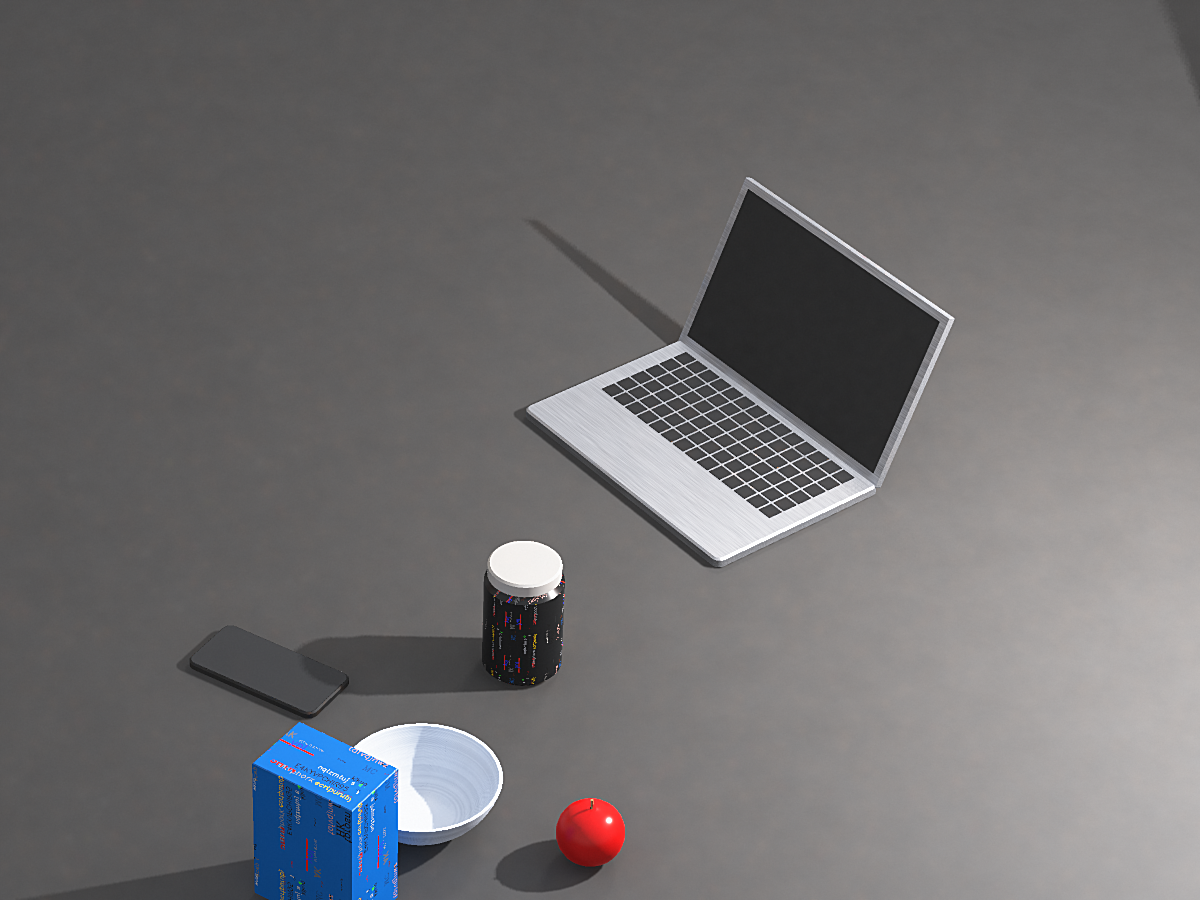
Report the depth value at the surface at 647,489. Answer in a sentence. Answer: The surface at 647,489 sits about 387cm away.
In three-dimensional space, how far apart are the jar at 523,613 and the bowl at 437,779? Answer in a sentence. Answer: I get 18cm.
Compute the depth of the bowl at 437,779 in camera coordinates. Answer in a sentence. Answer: I'd say 352cm.
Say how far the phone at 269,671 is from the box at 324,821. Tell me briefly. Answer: Somewhere around 36cm.
